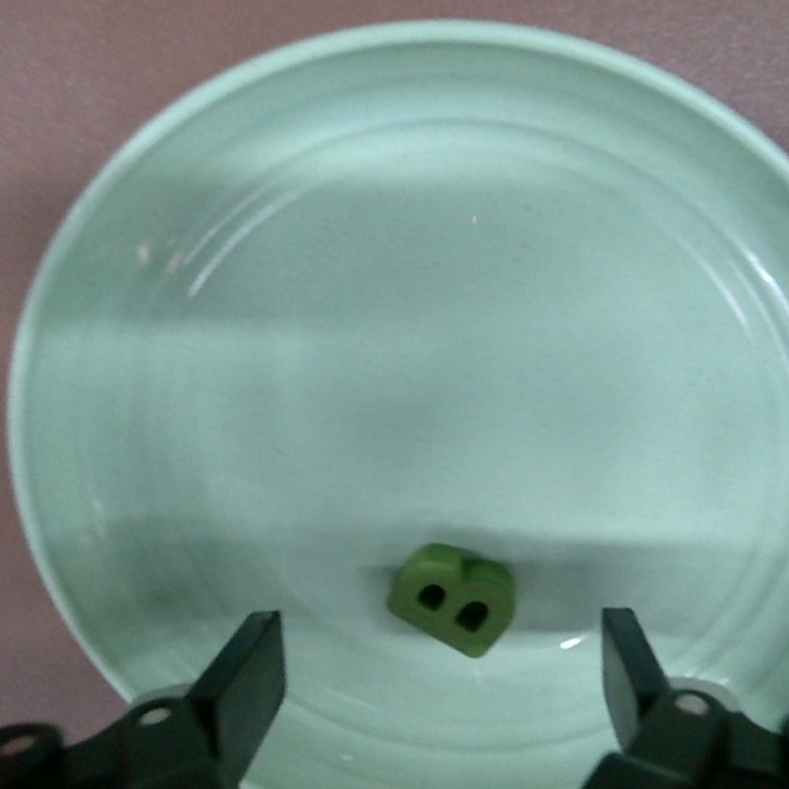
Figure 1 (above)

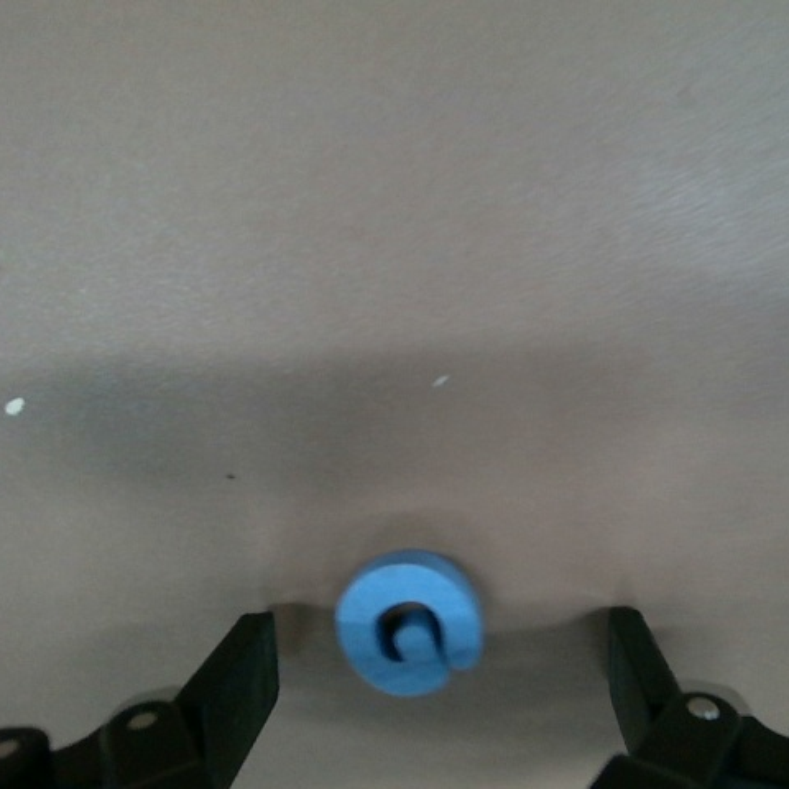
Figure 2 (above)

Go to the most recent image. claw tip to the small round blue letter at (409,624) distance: 0.02 m.
